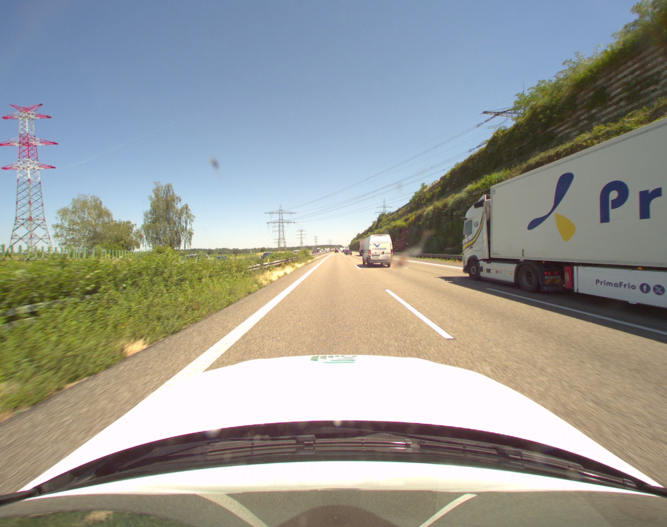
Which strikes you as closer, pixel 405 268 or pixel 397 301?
pixel 397 301

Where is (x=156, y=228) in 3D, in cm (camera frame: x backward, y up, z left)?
(-4925, 604, 3095)

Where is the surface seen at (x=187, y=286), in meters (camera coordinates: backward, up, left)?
(-6.66, -0.52, 3.41)

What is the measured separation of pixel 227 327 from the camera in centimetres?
568

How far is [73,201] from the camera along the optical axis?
41582mm

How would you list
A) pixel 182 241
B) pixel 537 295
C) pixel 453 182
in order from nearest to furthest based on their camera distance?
pixel 537 295 < pixel 182 241 < pixel 453 182

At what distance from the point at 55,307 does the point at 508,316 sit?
8.33 m

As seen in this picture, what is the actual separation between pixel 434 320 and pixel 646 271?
4.60 m

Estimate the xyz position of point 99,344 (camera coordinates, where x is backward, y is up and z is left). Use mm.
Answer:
(-4055, -1119, 3296)

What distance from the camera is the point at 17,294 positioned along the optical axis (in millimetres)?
4127

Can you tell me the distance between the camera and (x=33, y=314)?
14.3 feet

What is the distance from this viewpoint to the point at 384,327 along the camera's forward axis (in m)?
5.56

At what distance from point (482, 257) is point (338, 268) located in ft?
39.6

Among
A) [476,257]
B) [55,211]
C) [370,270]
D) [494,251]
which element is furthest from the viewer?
[55,211]

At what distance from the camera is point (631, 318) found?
19.7 ft

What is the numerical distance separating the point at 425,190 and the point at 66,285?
78.5 m

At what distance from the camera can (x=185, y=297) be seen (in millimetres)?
6418

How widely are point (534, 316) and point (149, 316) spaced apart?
779 cm

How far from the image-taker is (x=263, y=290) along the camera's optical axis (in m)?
10.8

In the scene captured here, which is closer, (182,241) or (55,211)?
(55,211)

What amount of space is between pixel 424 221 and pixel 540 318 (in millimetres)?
49163

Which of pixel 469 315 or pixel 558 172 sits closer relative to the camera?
pixel 469 315

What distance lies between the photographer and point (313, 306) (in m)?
7.75
